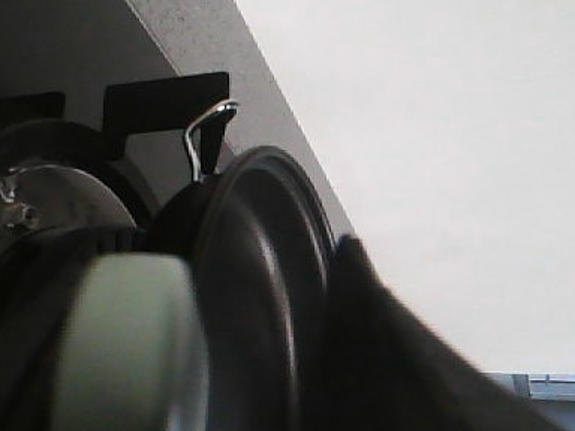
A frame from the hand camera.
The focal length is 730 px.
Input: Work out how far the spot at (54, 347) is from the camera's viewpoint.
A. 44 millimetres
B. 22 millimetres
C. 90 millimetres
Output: C
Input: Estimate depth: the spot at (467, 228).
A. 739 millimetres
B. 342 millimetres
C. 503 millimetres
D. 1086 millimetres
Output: A
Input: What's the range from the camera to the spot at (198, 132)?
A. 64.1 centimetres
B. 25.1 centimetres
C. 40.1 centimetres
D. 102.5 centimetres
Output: B
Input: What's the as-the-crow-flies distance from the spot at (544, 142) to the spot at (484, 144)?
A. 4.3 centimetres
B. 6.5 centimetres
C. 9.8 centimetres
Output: A
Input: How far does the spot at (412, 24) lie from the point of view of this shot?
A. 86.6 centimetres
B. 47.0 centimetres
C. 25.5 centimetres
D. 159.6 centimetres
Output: B
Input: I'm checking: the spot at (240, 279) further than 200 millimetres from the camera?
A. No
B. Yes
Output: B
